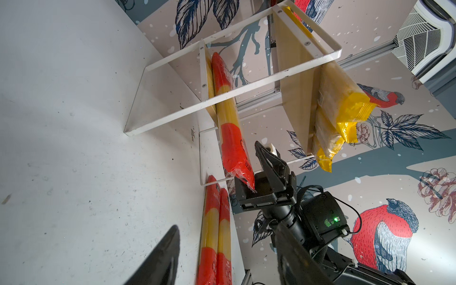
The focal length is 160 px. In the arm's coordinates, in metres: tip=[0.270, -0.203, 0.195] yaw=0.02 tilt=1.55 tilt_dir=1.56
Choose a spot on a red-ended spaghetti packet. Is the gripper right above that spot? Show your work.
Red-ended spaghetti packet: pixel (231, 138)
Spot straight below the gripper: below the picture
Offset right in the picture ≈ 0.032 m
Offset up in the picture ≈ 0.164 m
Picture right, in the arm's axes = (cos(yaw), sin(yaw)) = (cos(0.02), sin(0.02)) = (1.000, 0.020)
Picture up, in the arm's axes = (-sin(yaw), cos(yaw)) = (-0.020, 1.000)
Move = offset right × picture right + offset up × picture up = 0.032 × (1.000, 0.020) + 0.164 × (-0.020, 1.000) = (0.029, 0.165) m
Target = tip + move = (0.270, -0.203) + (0.029, 0.165) = (0.299, -0.038) m
Distance to move = √(0.029² + 0.165²) = 0.168 m
Lined up (within 0.02 m)? 0.168 ≥ 0.02, so no
